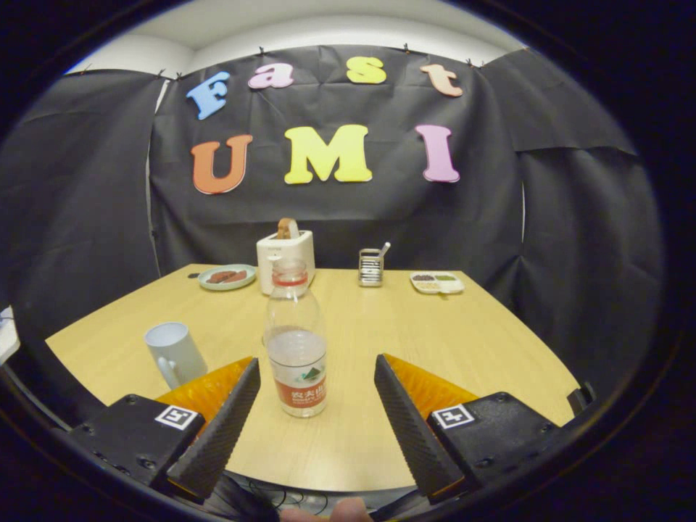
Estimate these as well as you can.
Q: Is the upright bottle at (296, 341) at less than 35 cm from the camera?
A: yep
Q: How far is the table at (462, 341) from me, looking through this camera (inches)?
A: ~16.2 in
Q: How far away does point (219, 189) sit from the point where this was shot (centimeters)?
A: ~94.4 cm
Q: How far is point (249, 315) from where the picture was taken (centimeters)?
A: ~52.2 cm
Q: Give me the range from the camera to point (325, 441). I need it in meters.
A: ~0.219 m
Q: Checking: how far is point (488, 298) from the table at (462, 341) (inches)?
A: ~8.7 in
